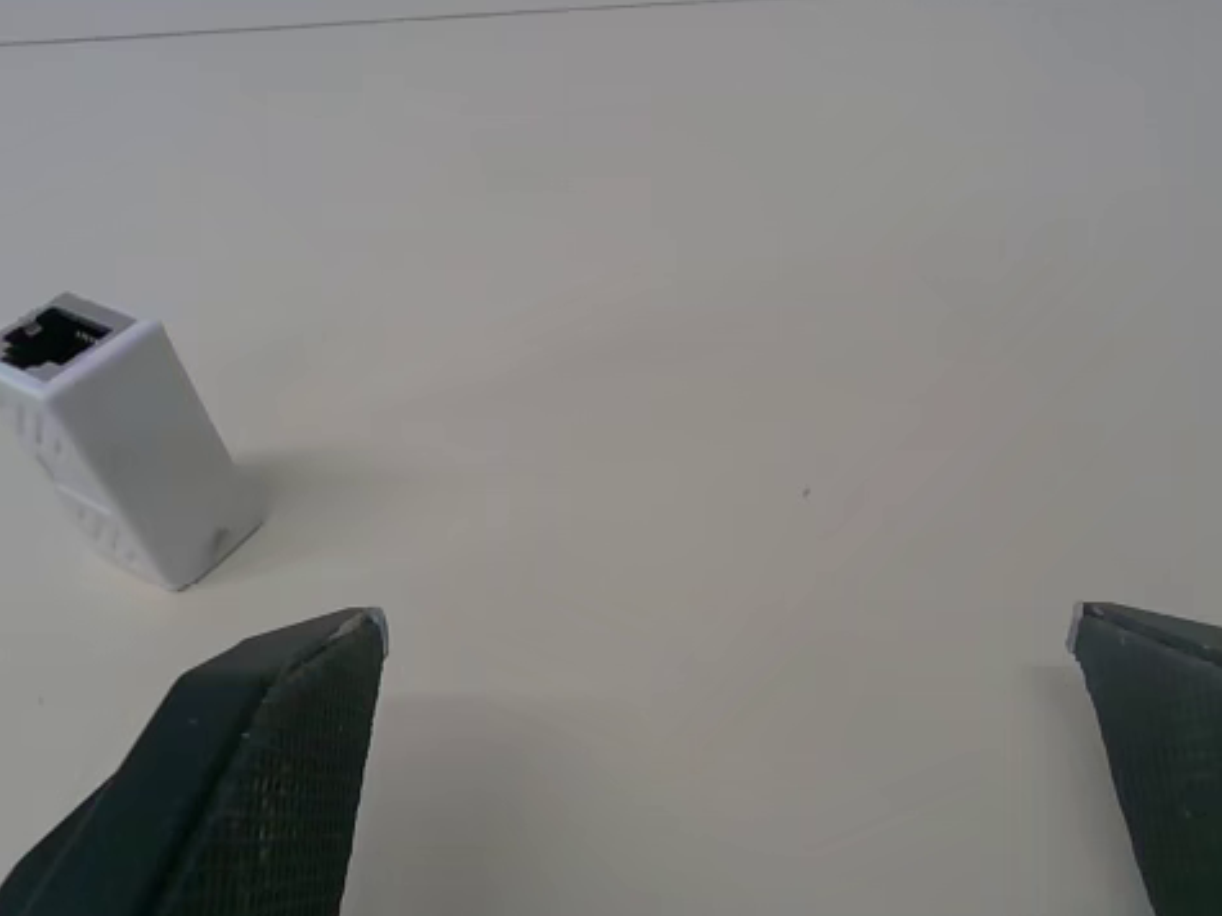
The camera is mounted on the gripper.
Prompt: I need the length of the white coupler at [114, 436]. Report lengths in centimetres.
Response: 3.9

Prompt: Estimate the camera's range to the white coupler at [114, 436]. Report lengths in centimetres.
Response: 12.4

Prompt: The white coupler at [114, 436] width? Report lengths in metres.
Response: 0.022

